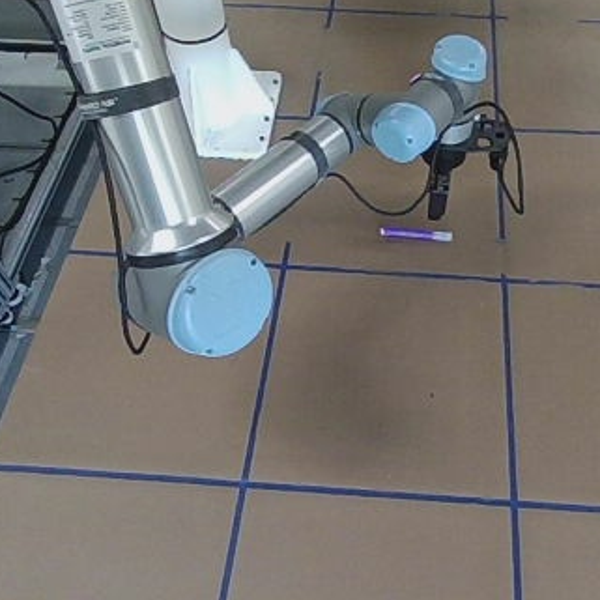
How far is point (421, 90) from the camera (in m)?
0.925
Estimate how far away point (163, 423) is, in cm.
108.0
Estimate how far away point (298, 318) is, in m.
1.190
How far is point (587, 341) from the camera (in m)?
1.165
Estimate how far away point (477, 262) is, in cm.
126.3
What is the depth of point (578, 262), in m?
1.263
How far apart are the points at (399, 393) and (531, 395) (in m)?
0.213
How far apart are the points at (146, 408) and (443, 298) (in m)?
0.528
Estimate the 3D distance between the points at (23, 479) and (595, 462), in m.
0.857
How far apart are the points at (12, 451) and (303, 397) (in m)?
0.449
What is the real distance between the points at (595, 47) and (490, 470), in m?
1.090
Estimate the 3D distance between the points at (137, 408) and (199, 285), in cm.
50.3
